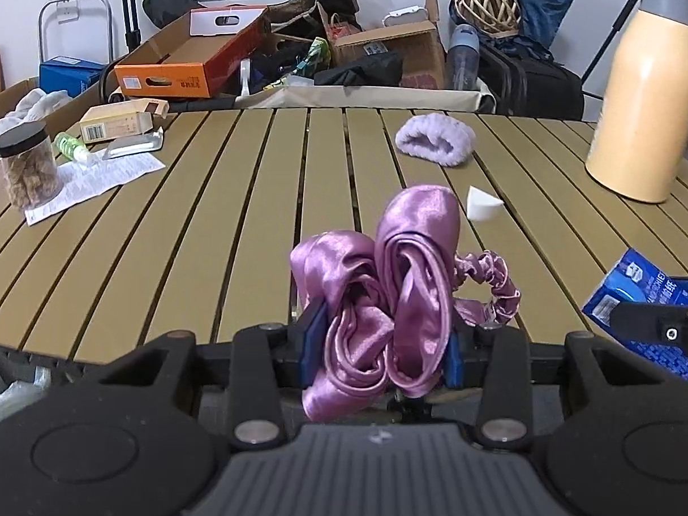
Prompt: depth of the lilac fuzzy headband
(Unit: centimeters)
Response: 53.4 centimeters

Prompt: Pick the farther one: the slatted table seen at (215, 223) or the small box.
Response: The small box

Prompt: If you measured from the camera, would the white sponge wedge or the bunched purple satin scrunchie be closer?
Response: The bunched purple satin scrunchie

Prompt: Would the lilac fuzzy headband go between two walls 14 centimeters apart?
Response: Yes

Prompt: If I drew a straight line from the bunched purple satin scrunchie seen at (396, 285) to the paper sheet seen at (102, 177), how long would it be? (Unit: centimeters)
Response: 51.7 centimeters

